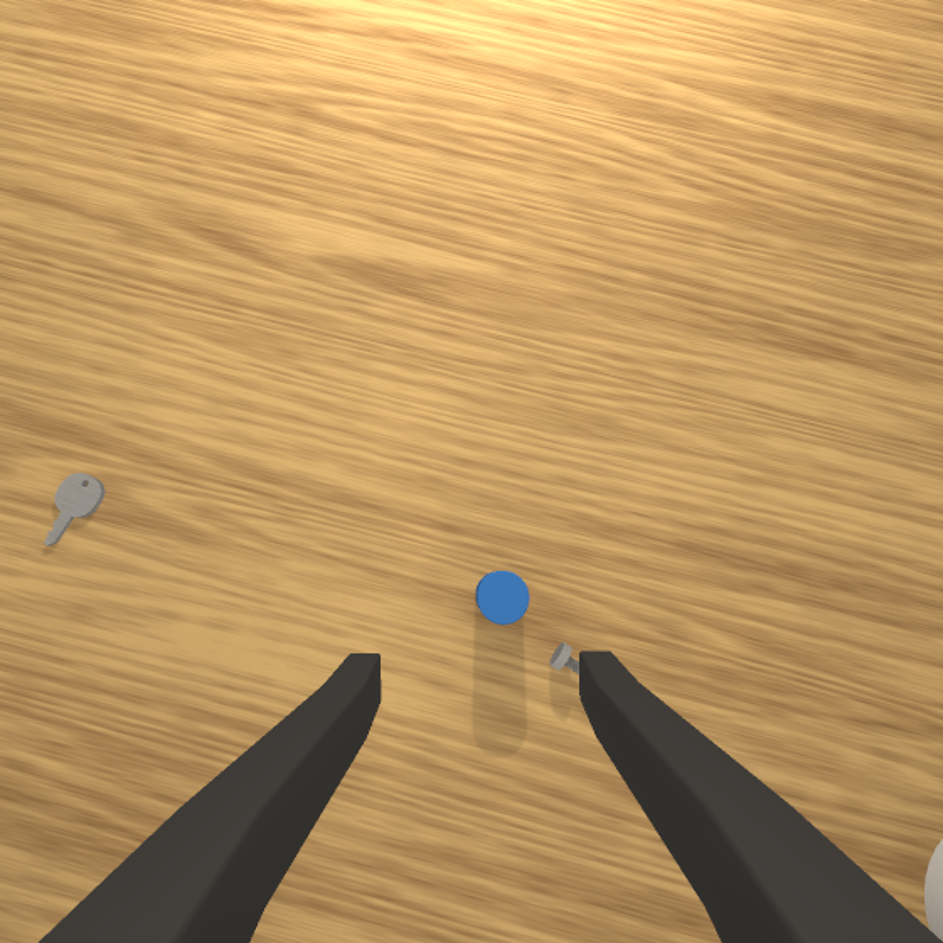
> Is my end effector aligned on the bolt at (563, 659) inside 1 in? Reply YES or NO.
NO
> Is my end effector aligned on the cylinder at (502, 596) inside 1 in? Reply YES or NO.
YES
> My fingers vs the surface at (799, 770): how far apart, left to right? A rough figure will do.
right by 7 in
